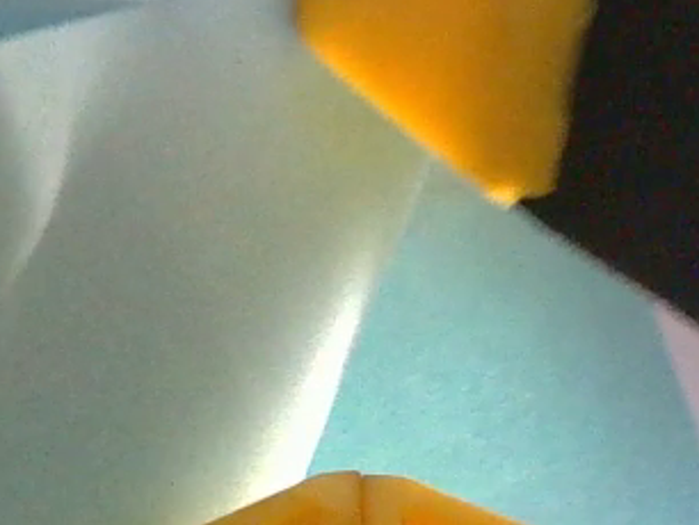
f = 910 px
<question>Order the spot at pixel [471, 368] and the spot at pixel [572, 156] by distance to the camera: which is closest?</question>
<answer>spot at pixel [572, 156]</answer>
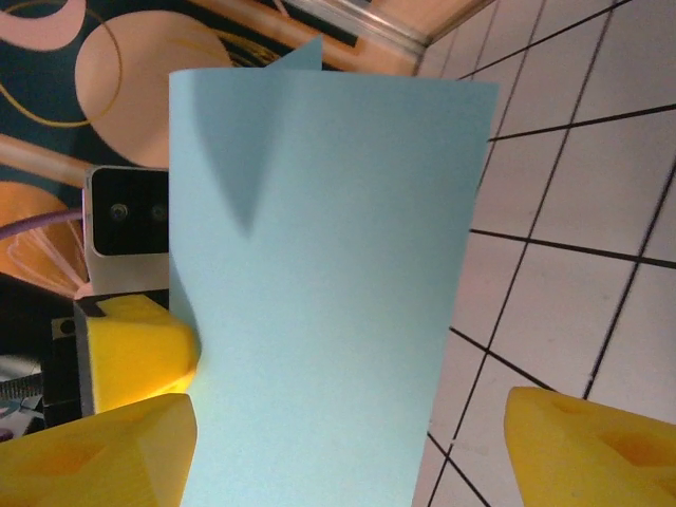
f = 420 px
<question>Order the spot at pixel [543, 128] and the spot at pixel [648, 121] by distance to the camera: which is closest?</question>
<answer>spot at pixel [648, 121]</answer>
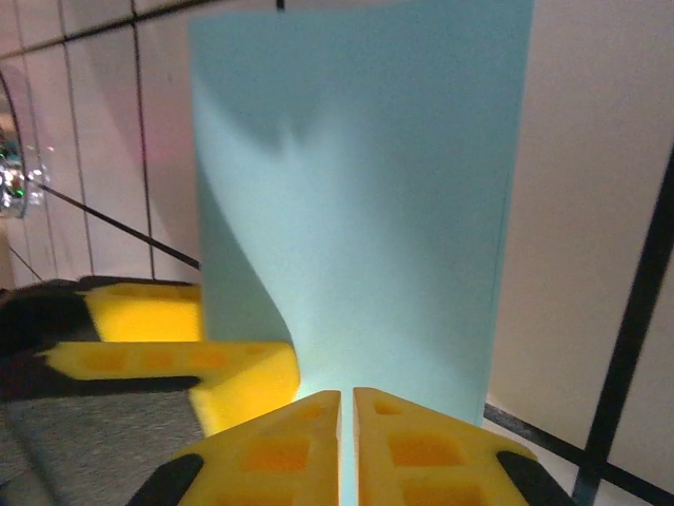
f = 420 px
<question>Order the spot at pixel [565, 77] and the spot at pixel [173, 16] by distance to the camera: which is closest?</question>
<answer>spot at pixel [565, 77]</answer>
